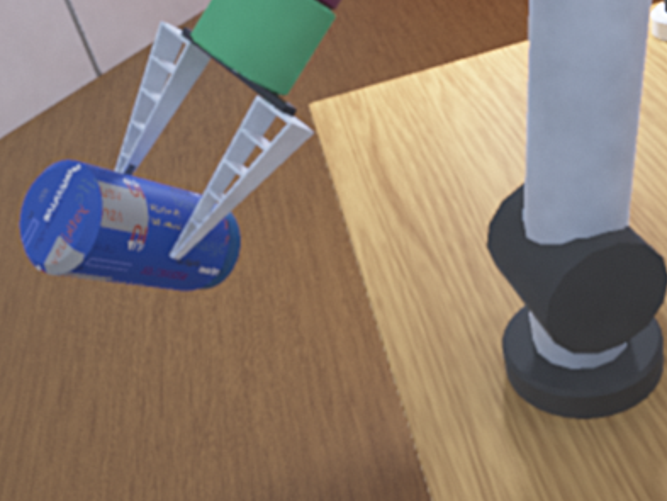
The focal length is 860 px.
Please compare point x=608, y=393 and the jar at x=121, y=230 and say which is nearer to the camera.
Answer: The jar at x=121, y=230
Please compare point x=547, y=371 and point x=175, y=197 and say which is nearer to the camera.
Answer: Point x=175, y=197
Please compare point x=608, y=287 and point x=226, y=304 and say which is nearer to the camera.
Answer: Point x=608, y=287
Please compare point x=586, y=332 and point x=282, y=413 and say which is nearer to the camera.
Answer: Point x=586, y=332
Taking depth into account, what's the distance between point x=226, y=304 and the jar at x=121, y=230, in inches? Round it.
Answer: About 59 inches
